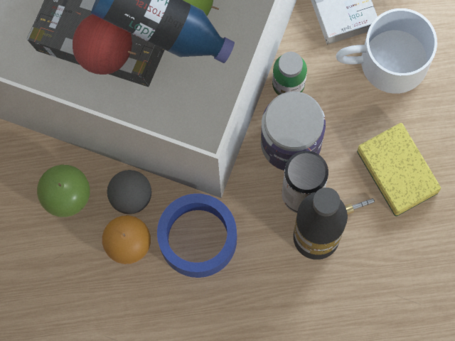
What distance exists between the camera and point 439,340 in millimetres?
1752

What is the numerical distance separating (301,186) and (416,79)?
0.791 feet

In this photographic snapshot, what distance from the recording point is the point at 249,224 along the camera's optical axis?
1788 mm

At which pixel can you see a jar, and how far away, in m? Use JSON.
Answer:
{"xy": [291, 127], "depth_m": 1.696}

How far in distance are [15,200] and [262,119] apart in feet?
1.12

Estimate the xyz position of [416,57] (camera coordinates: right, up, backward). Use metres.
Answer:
(0.250, 0.148, -1.831)

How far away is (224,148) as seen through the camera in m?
1.61

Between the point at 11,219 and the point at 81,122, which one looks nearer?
the point at 81,122

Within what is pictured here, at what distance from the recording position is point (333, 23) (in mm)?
1815

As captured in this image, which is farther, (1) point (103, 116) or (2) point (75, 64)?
(2) point (75, 64)

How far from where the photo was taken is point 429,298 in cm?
176.4

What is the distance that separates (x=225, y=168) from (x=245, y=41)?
213 millimetres

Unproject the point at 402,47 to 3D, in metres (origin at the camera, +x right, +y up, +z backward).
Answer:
(0.230, 0.163, -1.835)

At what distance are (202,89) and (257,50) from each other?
229 millimetres

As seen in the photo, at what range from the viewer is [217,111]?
1.82 meters

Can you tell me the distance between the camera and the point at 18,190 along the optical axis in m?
1.80

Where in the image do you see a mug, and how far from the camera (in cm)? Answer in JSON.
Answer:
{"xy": [395, 50], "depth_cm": 183.4}

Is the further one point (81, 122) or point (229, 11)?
point (229, 11)

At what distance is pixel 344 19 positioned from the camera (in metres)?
1.82
